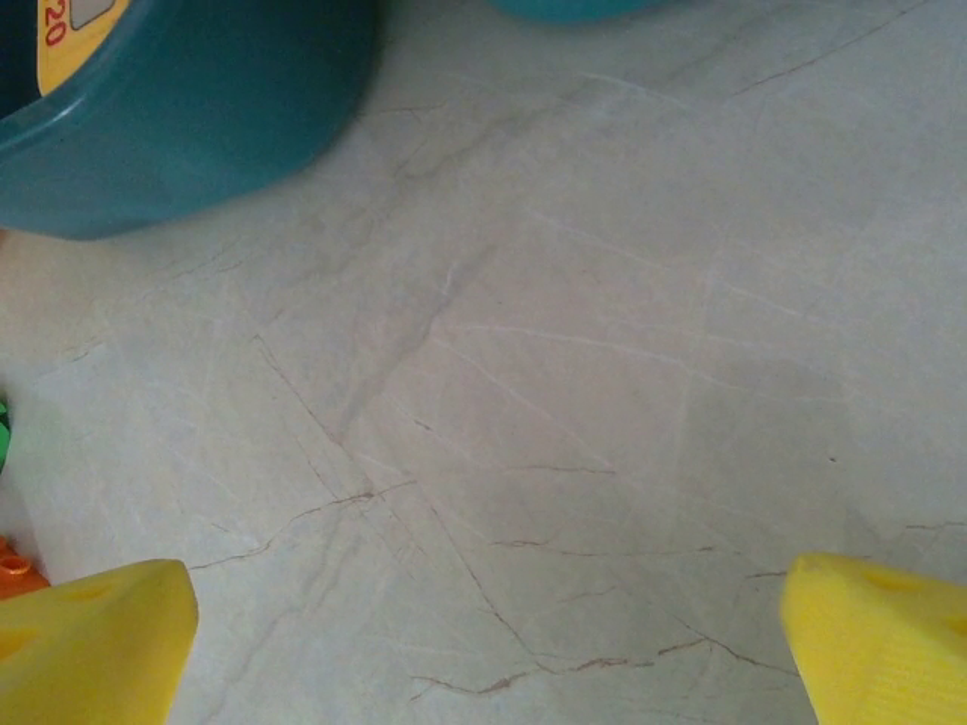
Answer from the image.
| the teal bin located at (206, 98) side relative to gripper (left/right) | Left |
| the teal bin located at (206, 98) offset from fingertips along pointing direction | 6.5 centimetres |
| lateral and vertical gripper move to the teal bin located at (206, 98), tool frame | 5.7 centimetres left, 6.8 centimetres up |
